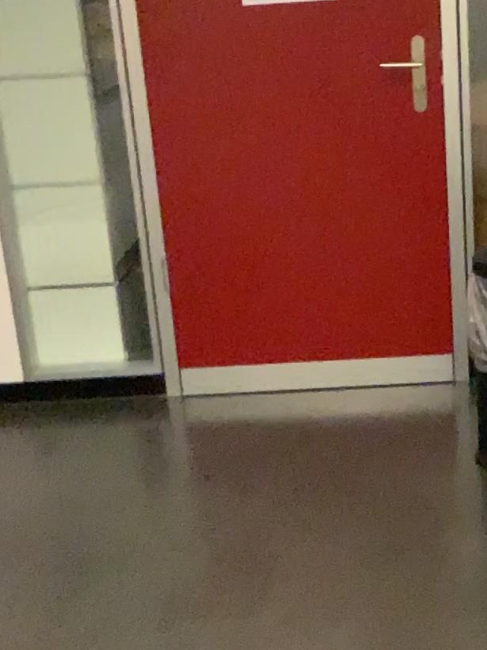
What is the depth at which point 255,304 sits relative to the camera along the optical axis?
14.0 ft

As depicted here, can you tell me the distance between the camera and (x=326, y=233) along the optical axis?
163 inches

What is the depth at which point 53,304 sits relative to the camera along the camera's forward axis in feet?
14.5

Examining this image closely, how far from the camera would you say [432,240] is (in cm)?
409

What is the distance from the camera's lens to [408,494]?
11.1 ft

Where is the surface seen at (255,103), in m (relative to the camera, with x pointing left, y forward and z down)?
(-0.04, 4.04, -0.70)

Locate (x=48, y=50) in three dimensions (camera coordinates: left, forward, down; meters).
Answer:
(0.63, 4.19, -0.89)

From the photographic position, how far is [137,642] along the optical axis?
2.79 m

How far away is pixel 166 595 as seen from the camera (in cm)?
299

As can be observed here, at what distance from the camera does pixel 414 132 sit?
13.1 feet

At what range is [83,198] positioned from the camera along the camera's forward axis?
4.32 meters

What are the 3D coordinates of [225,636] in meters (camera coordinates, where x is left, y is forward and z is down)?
(0.04, 2.77, 0.68)
